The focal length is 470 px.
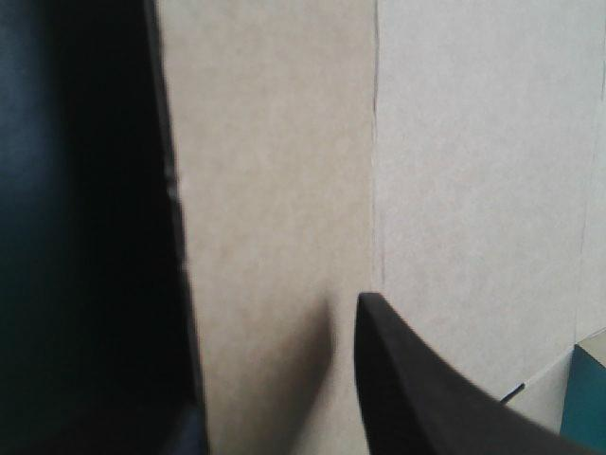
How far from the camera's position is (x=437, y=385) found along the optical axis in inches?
3.01

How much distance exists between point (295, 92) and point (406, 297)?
11.2 centimetres

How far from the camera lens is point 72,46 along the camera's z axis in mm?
92

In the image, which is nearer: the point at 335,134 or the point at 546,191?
the point at 335,134

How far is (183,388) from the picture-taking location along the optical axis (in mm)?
75

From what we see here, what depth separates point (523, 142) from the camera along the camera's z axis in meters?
0.210

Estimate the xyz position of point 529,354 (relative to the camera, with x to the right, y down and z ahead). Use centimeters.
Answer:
(12.4, 8.1, 25.4)

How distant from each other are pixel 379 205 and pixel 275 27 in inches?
3.42

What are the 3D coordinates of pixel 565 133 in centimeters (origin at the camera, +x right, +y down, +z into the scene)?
(13.0, -3.5, 23.1)

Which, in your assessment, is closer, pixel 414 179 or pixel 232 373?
pixel 232 373

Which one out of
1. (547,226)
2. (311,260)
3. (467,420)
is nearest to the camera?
(467,420)

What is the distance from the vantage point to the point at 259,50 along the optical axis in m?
0.083

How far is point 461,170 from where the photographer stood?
18.6 centimetres

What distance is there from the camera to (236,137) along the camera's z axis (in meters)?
0.080

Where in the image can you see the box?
[283, 190]

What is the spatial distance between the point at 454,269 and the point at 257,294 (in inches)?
5.16

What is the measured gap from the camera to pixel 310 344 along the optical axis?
106 millimetres

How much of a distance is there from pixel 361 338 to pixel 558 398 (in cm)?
24.9
